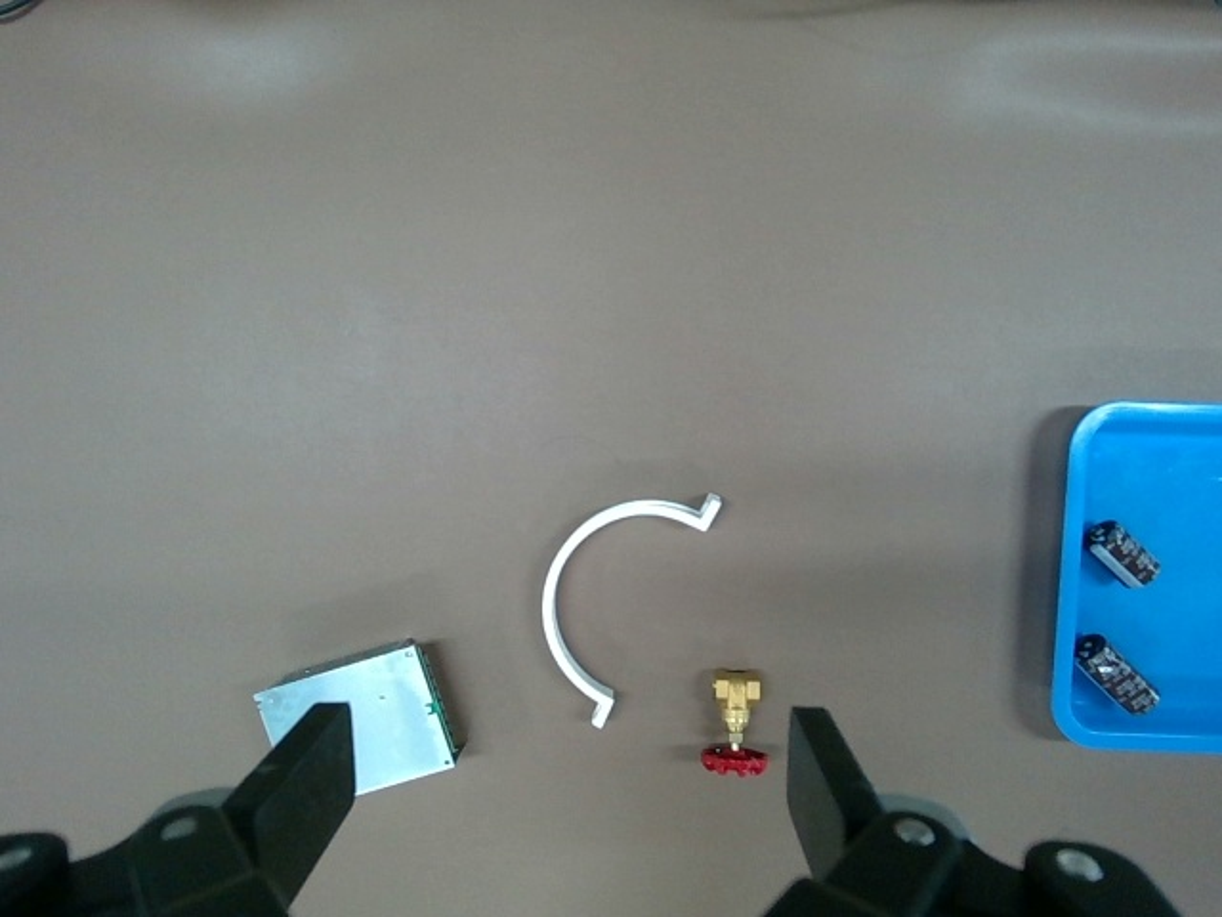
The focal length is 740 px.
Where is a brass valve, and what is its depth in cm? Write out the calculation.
Location: (736, 688)
Opposite edges: (737, 671), (737, 749)
Size in pixels = 749 − 671 = 78 px
Physical size ≈ 5.8 cm
Distance = focal length × physical size ÷ size in pixels = 740 × 5.8 ÷ 78 = 55.0 cm
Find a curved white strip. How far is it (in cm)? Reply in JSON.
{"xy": [701, 516], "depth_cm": 55.8}
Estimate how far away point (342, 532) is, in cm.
58.3
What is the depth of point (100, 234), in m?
0.570
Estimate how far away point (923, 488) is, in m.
0.576
